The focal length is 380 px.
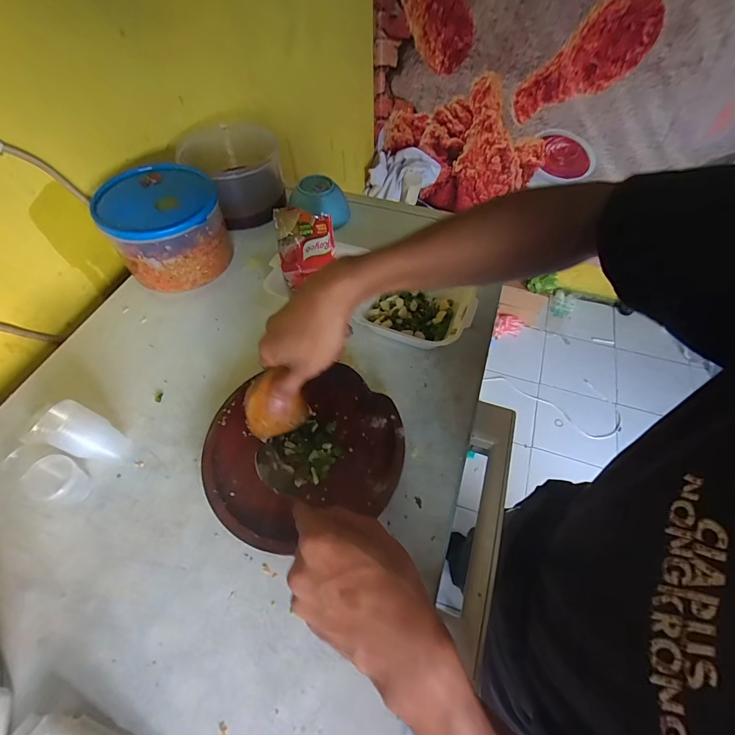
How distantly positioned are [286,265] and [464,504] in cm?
105.2

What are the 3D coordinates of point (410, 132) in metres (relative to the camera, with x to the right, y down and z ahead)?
(0.164, -0.885, 1.440)

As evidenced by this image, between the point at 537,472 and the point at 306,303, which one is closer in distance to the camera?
the point at 306,303

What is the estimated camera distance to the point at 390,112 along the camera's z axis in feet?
4.634

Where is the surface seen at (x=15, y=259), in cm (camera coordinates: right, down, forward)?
(-42.9, -13.2, 46.4)

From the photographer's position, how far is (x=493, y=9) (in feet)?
3.704

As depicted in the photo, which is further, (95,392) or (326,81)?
(326,81)

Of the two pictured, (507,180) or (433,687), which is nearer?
(433,687)

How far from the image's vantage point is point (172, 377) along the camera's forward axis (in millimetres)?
453

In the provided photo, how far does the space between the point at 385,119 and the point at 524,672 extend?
1.625 metres

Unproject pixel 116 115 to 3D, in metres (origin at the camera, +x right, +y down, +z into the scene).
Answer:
(-0.345, -0.347, 0.524)

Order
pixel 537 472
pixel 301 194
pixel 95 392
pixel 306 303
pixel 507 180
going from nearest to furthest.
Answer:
1. pixel 306 303
2. pixel 95 392
3. pixel 301 194
4. pixel 537 472
5. pixel 507 180

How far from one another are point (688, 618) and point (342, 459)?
0.265m

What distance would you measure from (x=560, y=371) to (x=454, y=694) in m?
1.554

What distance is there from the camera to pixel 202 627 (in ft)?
1.038

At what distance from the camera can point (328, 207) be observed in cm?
59.2

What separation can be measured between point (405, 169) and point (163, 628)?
1.494m

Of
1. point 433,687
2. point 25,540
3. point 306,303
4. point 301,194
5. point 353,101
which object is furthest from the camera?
point 353,101

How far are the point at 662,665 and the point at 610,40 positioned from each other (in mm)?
1508

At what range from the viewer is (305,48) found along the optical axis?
96.4cm

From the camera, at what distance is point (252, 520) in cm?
33.9

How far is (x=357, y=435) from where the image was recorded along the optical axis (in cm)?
39.2

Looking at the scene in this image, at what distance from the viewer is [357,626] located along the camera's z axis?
0.741ft
